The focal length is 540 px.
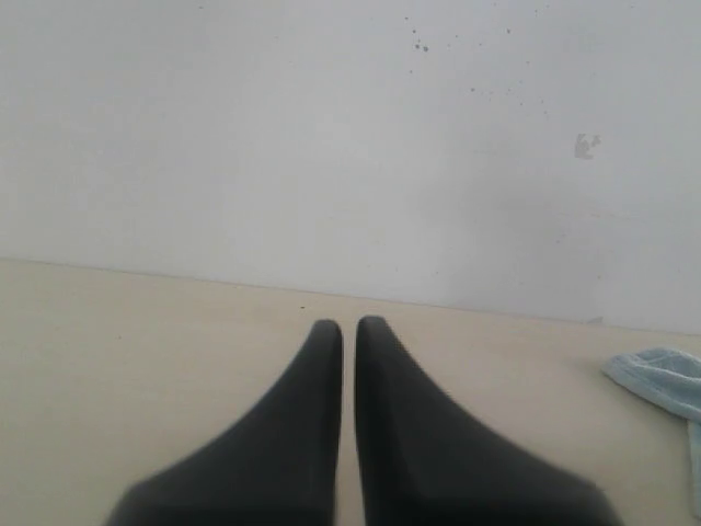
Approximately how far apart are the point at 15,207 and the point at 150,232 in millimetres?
169

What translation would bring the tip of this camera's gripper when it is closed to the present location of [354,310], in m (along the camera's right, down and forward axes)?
(0.006, 0.061, 0.578)

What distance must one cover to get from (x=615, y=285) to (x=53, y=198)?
2.440 feet

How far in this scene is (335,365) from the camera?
0.10 metres

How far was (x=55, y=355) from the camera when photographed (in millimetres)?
532

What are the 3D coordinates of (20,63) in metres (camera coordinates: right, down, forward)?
(-0.380, -0.203, 0.630)

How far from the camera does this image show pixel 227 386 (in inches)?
20.09

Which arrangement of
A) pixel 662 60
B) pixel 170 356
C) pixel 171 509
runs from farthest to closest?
pixel 662 60, pixel 170 356, pixel 171 509

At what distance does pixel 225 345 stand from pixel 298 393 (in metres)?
0.52

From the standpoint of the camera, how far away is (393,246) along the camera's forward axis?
712 mm

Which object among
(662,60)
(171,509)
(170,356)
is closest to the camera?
(171,509)

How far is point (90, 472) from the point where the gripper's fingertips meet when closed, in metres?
0.36

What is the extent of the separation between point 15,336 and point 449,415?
59.9cm

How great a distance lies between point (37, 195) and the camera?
27.08 inches

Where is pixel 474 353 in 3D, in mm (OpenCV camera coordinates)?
(146, 132, 623)

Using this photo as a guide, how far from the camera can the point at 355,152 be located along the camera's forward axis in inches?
26.29

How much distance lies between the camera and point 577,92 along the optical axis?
2.128ft

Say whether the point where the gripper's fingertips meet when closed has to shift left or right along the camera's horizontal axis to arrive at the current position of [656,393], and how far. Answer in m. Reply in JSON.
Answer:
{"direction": "right", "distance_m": 0.315}

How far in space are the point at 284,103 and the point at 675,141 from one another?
0.48 meters

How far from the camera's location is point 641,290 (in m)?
0.74

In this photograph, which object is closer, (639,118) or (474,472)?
(474,472)

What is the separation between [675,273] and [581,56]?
321 mm

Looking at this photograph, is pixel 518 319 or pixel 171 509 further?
pixel 518 319

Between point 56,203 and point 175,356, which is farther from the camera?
point 56,203

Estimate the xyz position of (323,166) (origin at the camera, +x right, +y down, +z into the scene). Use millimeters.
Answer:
(-31, -91, 673)

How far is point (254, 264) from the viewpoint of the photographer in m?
0.72

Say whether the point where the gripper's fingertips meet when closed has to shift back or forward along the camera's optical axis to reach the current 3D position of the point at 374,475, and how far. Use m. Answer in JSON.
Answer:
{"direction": "back", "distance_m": 0.037}
